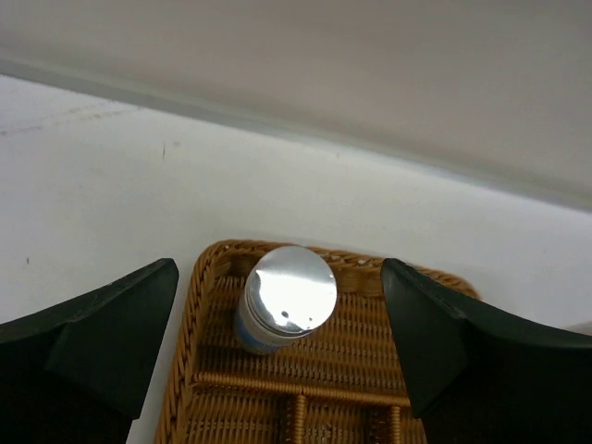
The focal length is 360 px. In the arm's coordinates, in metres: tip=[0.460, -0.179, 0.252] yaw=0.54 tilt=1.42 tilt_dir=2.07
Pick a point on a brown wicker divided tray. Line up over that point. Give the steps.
Brown wicker divided tray: at (215, 404)
Spot straight below the gripper: (223, 362)
Offset right in the image ≈ -0.004 m
Offset up in the image ≈ -0.036 m
Image right, in the arm's axes = (cos(yaw), sin(yaw)) = (cos(0.54), sin(0.54)) = (0.858, 0.514)
Image up, in the arm's axes = (-sin(yaw), cos(yaw)) = (-0.514, 0.858)
Move = offset right * image right + offset up * image up = -0.004 * (0.858, 0.514) + (-0.036) * (-0.514, 0.858) = (0.015, -0.033) m
Target = tip + move = (0.460, -0.179) + (0.015, -0.033) = (0.475, -0.212) m
Distance to move = sqrt(0.015^2 + (-0.033)^2) = 0.036 m
Already lined up (within 0.02 m)? 0.036 >= 0.02, so no
